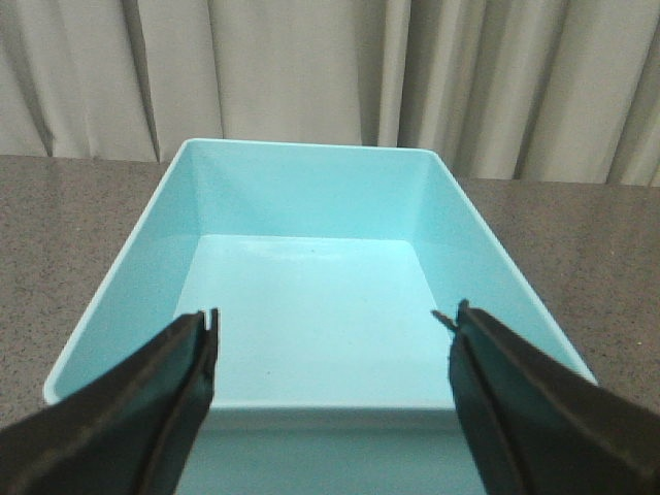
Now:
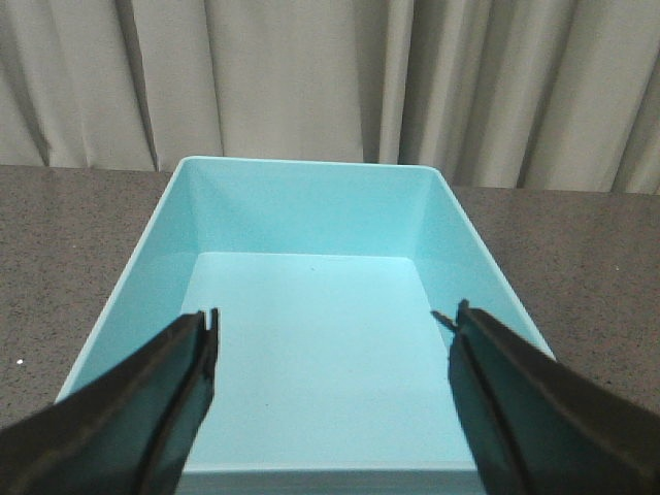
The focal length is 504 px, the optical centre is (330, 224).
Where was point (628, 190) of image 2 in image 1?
[623, 181]
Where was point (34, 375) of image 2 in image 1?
[40, 346]
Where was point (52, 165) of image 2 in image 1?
[55, 155]
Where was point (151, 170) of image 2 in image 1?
[153, 160]
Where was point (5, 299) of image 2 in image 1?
[10, 277]
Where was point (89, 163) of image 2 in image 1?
[92, 153]
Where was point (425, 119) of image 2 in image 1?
[423, 111]
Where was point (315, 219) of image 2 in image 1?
[315, 202]
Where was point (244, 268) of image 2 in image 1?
[246, 250]
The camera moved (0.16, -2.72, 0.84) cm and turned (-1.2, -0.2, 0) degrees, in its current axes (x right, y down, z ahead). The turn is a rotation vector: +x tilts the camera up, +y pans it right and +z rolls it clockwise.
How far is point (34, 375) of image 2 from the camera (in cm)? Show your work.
In image 1: (40, 346)
Lens distortion: small
Without the rotation = (40, 346) rotated by (1.2, 0.2, 0) degrees = (44, 335)
Shift in y = 335 − 375 = -40 px
Pixels from centre = 335 − 224 = 111 px
Depth = (focal length × move down − pixels from centre × move ahead) ÷ shift = (504 × (-2.72) − 111 × 0.84) ÷ (-40) = (-1370.88 − 93.24) ÷ (-40) = -1464.12 ÷ (-40) = 36.6 cm
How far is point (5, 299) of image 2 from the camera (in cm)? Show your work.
In image 1: (10, 277)
Lens distortion: small
Without the rotation = (10, 277) rotated by (1.2, 0.2, 0) degrees = (13, 266)
Shift in y = 266 − 299 = -33 px
Pixels from centre = 266 − 224 = 42 px
Depth = (focal length × move down − pixels from centre × move ahead) ÷ shift = (504 × (-2.72) − 42 × 0.84) ÷ (-33) = (-1370.88 − 35.28) ÷ (-33) = -1406.16 ÷ (-33) = 42.6 cm
